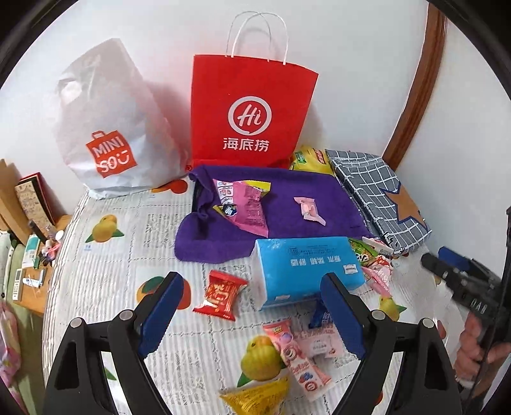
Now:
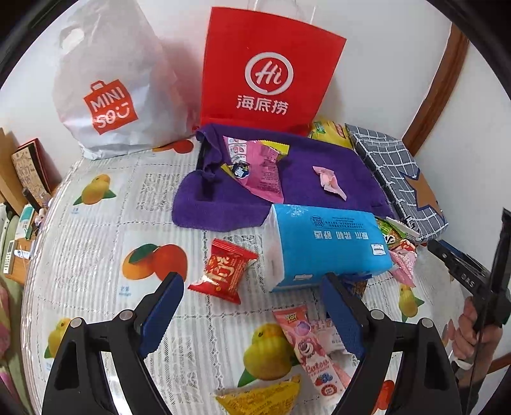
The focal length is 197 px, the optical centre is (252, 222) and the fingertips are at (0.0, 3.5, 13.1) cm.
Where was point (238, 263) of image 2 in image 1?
[231, 289]
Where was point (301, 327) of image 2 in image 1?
[285, 336]
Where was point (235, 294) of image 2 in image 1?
[231, 314]
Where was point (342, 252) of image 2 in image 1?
[316, 275]
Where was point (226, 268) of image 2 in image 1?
[222, 293]
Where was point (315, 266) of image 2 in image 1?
[292, 288]
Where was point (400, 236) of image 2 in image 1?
[372, 254]
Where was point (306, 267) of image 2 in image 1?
[284, 290]
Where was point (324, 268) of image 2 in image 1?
[300, 289]
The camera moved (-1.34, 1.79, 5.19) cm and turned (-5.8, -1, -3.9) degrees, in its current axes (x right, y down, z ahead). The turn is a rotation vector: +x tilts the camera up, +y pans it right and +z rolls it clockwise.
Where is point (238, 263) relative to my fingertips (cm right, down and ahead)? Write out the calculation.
In image 1: (231, 289)
Lens distortion: small
Without the rotation = (231, 289) rotated by (5.8, 1, 3.9) degrees = (231, 266)
Disparity in x = 231 - 238 = -7 px, too small to triangulate
Estimated depth ≈ 20.5 cm
Right of the camera = (x - centre x) · depth / focal length = (238 - 252) · 20.5 / 197 = -1.5 cm
Down from the camera = (y - centre y) · depth / focal length = (263 - 222) · 20.5 / 197 = 4.3 cm
Offset = (right, down, depth) - fingertips = (-1.5, 4.3, 20.5) - (0.0, 3.5, 13.1) = (-1.5, 0.8, 7.4) cm
Is that point where the fingertips would close? no
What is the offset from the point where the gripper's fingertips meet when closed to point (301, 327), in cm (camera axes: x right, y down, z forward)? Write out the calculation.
In image 1: (285, 336)
Lens distortion: too large to triangulate
Estimated depth ≈ 17.1 cm
Right of the camera ≈ 4.9 cm
Down from the camera ≈ 10.4 cm
Offset = (right, down, depth) - fingertips = (4.9, 10.4, 17.1) - (0.0, 3.5, 13.1) = (4.9, 6.9, 4.0) cm
Is that point where the fingertips would close? no
